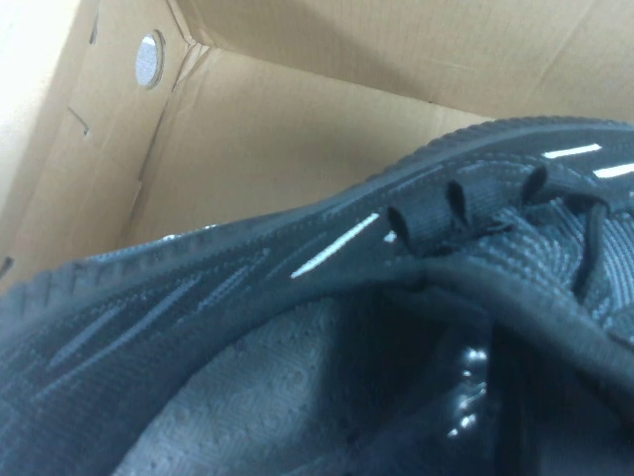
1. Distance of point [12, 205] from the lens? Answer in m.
0.223 metres
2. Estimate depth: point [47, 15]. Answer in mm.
224 millimetres
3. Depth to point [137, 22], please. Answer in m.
0.283 metres
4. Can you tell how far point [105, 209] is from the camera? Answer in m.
0.303 metres
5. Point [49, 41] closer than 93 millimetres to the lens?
no
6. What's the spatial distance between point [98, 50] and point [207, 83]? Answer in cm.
9.2 centimetres
